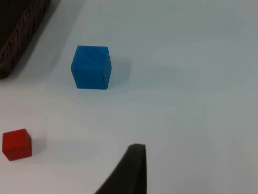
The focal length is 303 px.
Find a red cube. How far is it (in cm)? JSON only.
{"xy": [16, 144], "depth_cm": 40.0}
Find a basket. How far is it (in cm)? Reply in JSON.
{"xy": [19, 9], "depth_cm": 60.5}
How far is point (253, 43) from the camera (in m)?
0.570
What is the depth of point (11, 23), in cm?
57.7
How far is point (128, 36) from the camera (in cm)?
58.0
